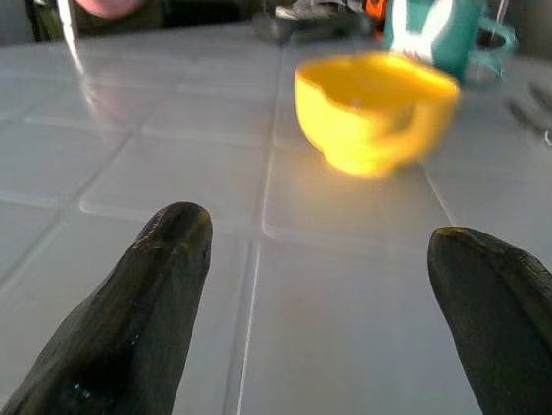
The image puts the spot at pixel x=368, y=311 at a depth of 17.0 cm.
From the lens, the spot at pixel x=168, y=410 is about 7.5 cm away.
The spot at pixel x=502, y=172 is farther from the camera than the spot at pixel x=396, y=208 by 4.0 cm.
From the lens, the spot at pixel x=168, y=113 is about 35.9 cm away.
